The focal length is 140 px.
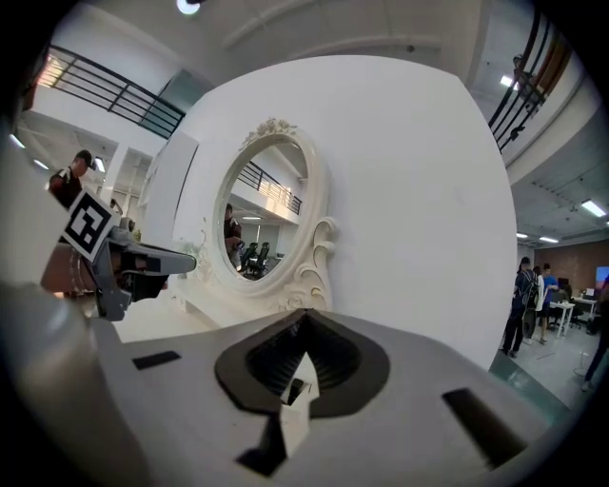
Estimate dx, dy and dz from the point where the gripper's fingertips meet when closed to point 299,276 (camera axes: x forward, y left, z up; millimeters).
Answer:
(268, 13, -47)

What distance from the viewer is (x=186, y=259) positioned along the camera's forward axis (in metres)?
0.177

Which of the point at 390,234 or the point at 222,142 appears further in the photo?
the point at 222,142

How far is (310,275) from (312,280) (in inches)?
0.53

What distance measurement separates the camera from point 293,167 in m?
0.472

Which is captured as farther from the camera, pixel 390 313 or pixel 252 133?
pixel 252 133

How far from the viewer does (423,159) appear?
12.34 inches

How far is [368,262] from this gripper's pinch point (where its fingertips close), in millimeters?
286

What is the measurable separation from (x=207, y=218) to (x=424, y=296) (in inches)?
33.01

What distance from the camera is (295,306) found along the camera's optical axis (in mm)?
349

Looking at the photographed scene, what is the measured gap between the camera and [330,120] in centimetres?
44.0

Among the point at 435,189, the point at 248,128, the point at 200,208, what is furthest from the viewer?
the point at 200,208

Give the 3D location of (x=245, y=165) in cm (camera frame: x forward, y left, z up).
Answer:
(59.2, 28.6, 33.8)

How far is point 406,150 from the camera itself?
13.13 inches

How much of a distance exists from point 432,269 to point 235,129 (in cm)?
113.9

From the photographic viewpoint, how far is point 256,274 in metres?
0.470

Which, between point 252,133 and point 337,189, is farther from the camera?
point 252,133

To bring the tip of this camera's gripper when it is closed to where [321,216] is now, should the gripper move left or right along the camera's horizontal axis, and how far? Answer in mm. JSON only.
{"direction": "right", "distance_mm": 45}

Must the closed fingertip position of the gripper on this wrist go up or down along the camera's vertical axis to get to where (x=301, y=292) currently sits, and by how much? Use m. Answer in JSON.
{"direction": "down", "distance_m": 0.089}

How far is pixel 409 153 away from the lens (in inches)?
13.00

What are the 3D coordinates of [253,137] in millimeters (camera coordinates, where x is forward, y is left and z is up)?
(524, 231, 440)

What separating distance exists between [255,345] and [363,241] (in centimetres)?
34.5

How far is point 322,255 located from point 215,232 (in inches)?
19.58

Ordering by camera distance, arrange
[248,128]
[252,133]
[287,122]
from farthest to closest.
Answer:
[248,128], [252,133], [287,122]

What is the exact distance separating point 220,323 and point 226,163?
754 millimetres

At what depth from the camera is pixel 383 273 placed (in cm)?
32.5

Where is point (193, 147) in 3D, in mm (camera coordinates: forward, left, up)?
(946, 1004, 808)
